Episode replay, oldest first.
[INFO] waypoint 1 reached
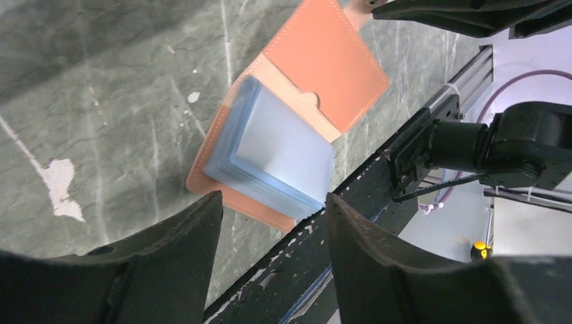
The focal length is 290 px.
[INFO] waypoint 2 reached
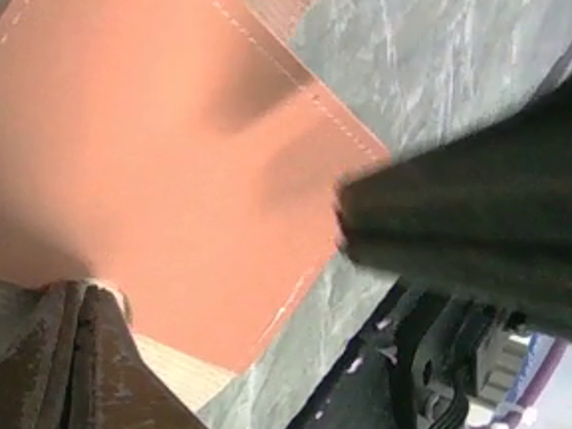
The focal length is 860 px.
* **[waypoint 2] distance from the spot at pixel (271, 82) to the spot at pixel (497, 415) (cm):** 29.8
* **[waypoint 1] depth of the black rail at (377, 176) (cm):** 33.0
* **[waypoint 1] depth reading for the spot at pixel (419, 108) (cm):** 37.8
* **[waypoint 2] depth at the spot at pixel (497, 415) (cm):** 41.3
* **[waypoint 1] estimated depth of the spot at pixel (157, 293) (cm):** 7.2
